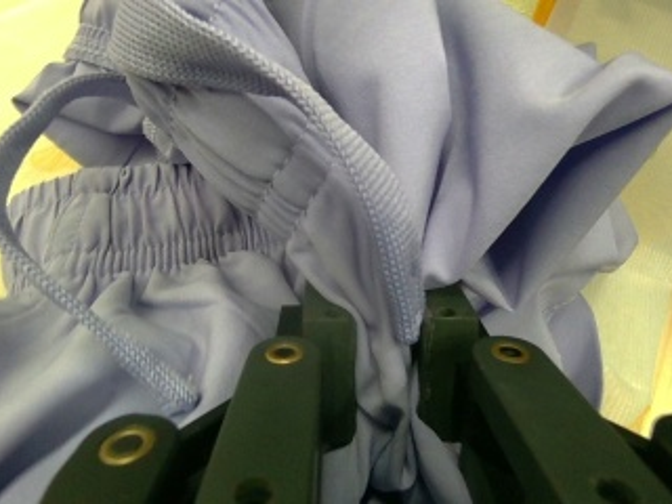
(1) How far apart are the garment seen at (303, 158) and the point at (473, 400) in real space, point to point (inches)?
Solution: 2 in
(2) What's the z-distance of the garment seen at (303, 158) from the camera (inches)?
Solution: 3 in
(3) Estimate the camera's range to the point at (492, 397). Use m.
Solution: 0.06 m
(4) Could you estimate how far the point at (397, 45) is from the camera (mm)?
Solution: 87 mm
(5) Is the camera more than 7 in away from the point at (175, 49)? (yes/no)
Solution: no
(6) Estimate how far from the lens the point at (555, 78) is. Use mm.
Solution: 83 mm
